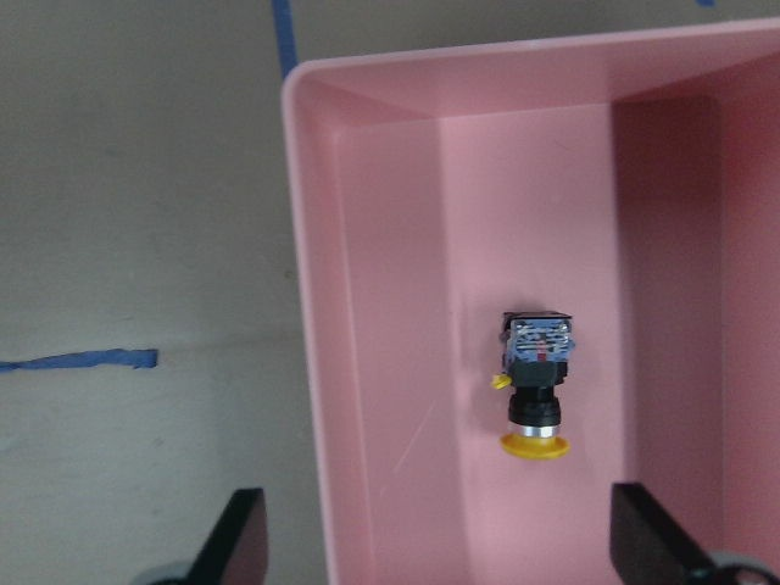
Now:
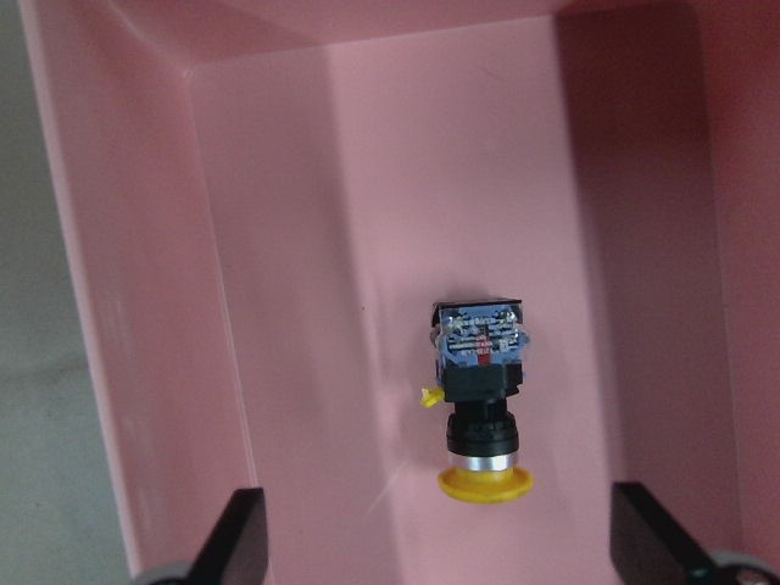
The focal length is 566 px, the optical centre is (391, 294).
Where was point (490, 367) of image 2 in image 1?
[545, 363]
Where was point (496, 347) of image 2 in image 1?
[551, 349]
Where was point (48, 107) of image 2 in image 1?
[292, 193]
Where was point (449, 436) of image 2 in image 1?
[510, 410]
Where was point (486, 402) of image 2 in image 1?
[540, 388]
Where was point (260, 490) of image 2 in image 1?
on the gripper
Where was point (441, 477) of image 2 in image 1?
[502, 439]
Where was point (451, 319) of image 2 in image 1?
[520, 327]
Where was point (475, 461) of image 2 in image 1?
[529, 429]
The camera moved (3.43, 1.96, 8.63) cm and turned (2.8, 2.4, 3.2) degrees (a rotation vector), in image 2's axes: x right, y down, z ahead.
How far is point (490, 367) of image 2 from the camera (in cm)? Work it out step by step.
Same point in image 1: (545, 363)
Lens distortion: small
Without the rotation = (545, 363) rotated by (-2.8, -2.4, -3.2) degrees = (525, 382)
Parallax in x = 525 - 490 = 35 px
Pixels from centre = 525 - 391 = 134 px
Depth = (focal length * move right - pixels from centre * move ahead) / parallax = (566 * 3.43 - 134 * 8.63) / 35 = (1941.38 - 1156.42) / 35 = 784.96 / 35 = 22.4 cm
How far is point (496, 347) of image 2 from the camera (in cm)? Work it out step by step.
Same point in image 1: (551, 349)
Lens distortion: small
Without the rotation = (551, 349) rotated by (-2.8, -2.4, -3.2) degrees = (530, 368)
Parallax in x = 530 - 496 = 34 px
Pixels from centre = 530 - 391 = 139 px
Depth = (focal length * move right - pixels from centre * move ahead) / parallax = (566 * 3.43 - 139 * 8.63) / 34 = (1941.38 - 1199.57) / 34 = 741.81 / 34 = 21.8 cm
